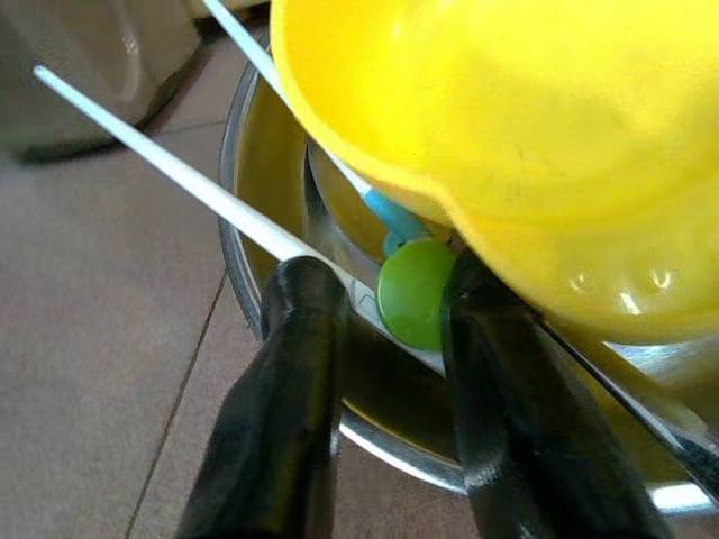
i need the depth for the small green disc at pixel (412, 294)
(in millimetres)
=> 102 millimetres
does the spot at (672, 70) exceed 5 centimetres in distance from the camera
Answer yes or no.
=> Yes
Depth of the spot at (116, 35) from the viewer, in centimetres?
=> 22.0 centimetres
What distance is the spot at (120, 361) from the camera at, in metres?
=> 0.158 metres
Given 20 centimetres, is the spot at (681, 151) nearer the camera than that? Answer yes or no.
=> Yes
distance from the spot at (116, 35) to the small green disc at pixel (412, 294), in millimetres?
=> 213 millimetres
